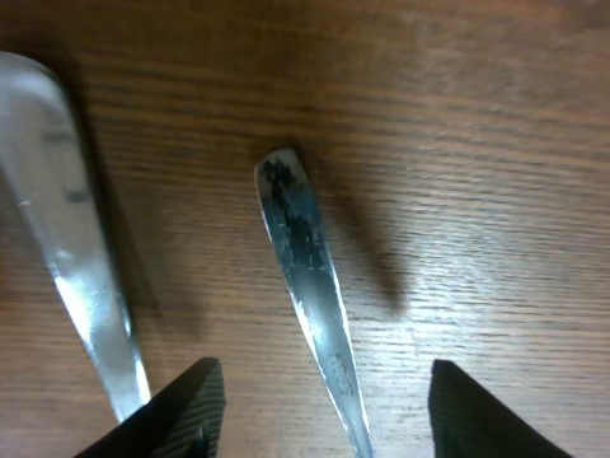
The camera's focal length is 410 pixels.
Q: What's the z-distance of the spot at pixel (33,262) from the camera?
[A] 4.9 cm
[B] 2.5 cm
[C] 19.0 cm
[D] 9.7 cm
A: D
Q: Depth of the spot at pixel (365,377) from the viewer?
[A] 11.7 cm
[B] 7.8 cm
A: A
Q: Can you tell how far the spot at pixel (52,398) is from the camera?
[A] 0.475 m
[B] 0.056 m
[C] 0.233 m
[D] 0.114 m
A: D
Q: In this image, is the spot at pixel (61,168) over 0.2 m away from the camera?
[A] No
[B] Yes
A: A
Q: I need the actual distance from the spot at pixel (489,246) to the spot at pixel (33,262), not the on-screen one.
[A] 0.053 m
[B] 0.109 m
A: B
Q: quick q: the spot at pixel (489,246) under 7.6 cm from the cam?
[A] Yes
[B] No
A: B
